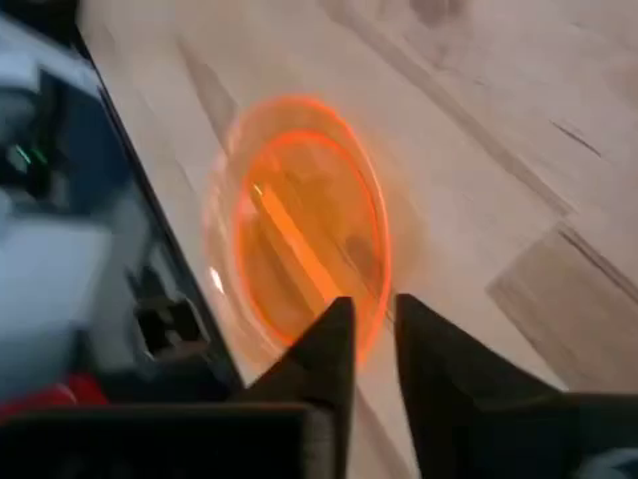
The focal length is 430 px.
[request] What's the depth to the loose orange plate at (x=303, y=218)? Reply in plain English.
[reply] The loose orange plate at (x=303, y=218) has a depth from the camera of 24.5 cm.
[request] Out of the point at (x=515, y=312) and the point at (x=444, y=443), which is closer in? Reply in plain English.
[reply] Of the point at (x=515, y=312) and the point at (x=444, y=443), the lower depth value goes to the point at (x=444, y=443).
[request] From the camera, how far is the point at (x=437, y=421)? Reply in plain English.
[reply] Looking through the camera, the point at (x=437, y=421) is about 7.2 cm away.
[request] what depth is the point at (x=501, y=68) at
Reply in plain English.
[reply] The distance from the camera to the point at (x=501, y=68) is 15.7 cm.
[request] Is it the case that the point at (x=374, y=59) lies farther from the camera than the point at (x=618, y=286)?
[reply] yes
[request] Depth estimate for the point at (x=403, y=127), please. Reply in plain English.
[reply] The depth at the point at (x=403, y=127) is 19.1 cm.
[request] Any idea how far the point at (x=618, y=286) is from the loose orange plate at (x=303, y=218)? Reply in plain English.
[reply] The segment joining the point at (x=618, y=286) and the loose orange plate at (x=303, y=218) has a length of 15.4 cm.
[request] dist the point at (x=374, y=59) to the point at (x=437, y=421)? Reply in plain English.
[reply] A string stretched from the point at (x=374, y=59) to the point at (x=437, y=421) would measure 17.1 cm.
